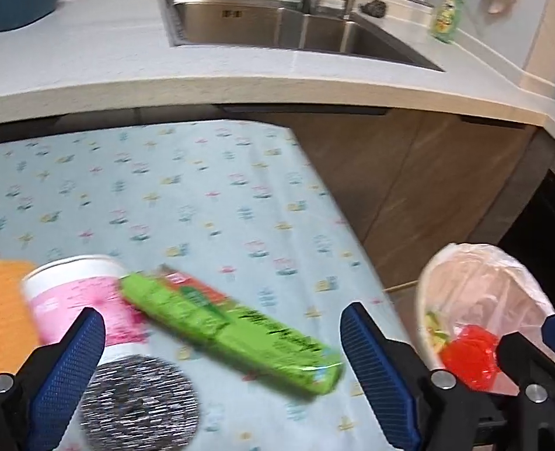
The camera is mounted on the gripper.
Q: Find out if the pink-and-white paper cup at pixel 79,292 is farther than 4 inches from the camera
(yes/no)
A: Yes.
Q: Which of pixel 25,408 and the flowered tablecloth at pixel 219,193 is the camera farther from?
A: The flowered tablecloth at pixel 219,193.
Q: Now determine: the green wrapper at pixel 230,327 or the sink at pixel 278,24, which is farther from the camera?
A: The sink.
